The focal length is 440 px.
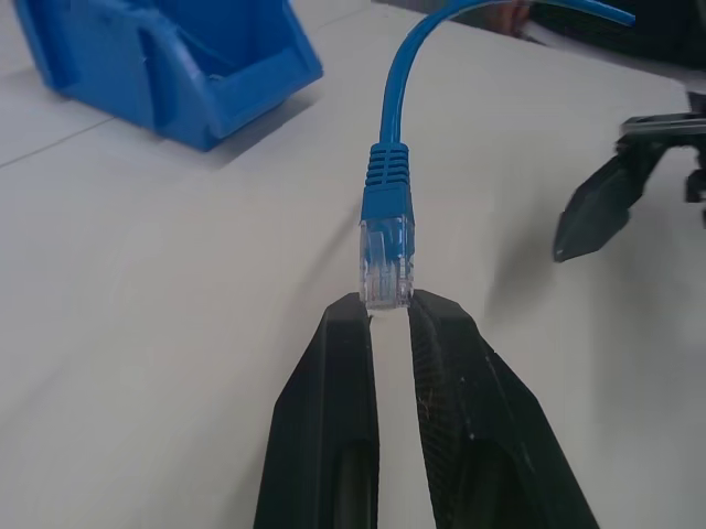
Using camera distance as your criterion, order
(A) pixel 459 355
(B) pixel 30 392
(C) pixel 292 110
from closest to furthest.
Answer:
(A) pixel 459 355 < (B) pixel 30 392 < (C) pixel 292 110

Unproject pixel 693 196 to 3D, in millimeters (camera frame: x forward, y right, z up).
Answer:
(200, 159, 33)

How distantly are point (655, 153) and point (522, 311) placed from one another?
0.092 m

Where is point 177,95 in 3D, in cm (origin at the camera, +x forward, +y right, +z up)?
(25.7, -10.4, 10.3)

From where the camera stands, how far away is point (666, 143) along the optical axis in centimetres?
18.7

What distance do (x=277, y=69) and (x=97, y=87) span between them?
0.398 ft

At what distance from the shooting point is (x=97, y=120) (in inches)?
11.59

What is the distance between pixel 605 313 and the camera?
221mm

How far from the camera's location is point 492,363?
2.75 inches

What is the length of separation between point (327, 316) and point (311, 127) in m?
0.264

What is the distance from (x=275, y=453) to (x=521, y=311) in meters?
0.183

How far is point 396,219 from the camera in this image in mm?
97

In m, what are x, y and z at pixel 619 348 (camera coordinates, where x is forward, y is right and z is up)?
(0.206, 0.128, -0.039)

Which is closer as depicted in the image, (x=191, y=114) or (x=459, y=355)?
(x=459, y=355)

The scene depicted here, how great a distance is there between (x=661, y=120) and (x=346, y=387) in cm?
20.3

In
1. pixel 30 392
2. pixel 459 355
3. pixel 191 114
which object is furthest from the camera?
pixel 191 114

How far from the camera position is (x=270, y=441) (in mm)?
60

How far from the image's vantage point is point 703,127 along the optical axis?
17.8cm

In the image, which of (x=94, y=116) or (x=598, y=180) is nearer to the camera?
(x=598, y=180)

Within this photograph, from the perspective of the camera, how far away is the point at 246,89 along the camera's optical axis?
0.274 m

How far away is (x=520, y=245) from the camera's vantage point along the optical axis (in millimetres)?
251

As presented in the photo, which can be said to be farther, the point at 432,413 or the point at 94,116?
the point at 94,116
